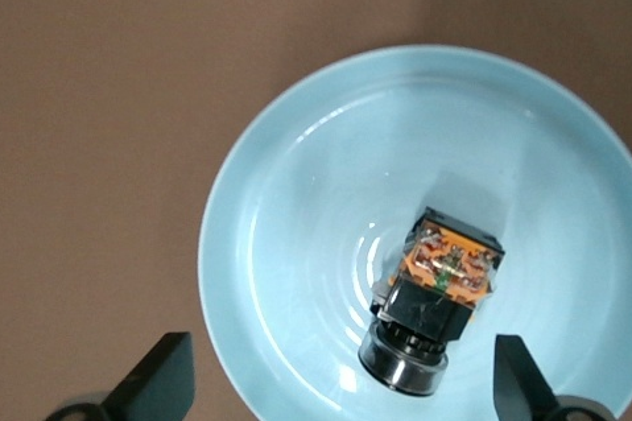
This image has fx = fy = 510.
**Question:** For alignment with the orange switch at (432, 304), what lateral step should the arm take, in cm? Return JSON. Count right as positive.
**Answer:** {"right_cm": 3}

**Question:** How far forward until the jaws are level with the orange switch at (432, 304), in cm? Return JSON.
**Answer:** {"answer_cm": 3}

